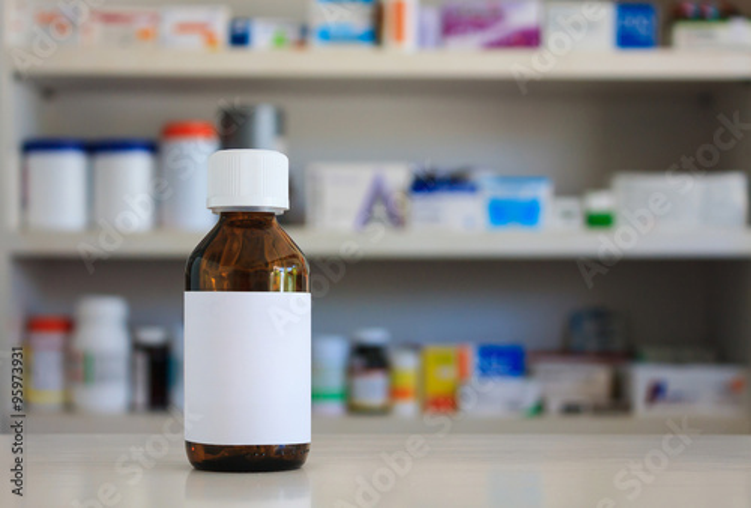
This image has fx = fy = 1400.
Between the white bottle cap @ <248, 181> and the amber glass bottle @ <248, 325>, which object is physically bigger?
1) the white bottle cap
2) the amber glass bottle
-> 2
Depth reading at the plastic container with red lid @ <186, 173>?
1) 482.6 cm
2) 57.4 cm
3) 116.7 cm
4) 237.4 cm
-> 3
width of the white canister @ <101, 356>?
1) 4.7 cm
2) 2.8 cm
-> 1
How much is the width of the amber glass bottle @ <248, 325>?
1) 5.3 cm
2) 3.3 cm
3) 2.0 cm
4) 8.7 cm
-> 1
how long the cardboard box @ <356, 194> is?
1) 28.8 cm
2) 15.5 cm
3) 8.3 cm
4) 53.6 cm
-> 3
How long would the plastic container with red lid @ <186, 173> be if I held it up to a ruler?
1) 9.1 cm
2) 15.5 cm
-> 1
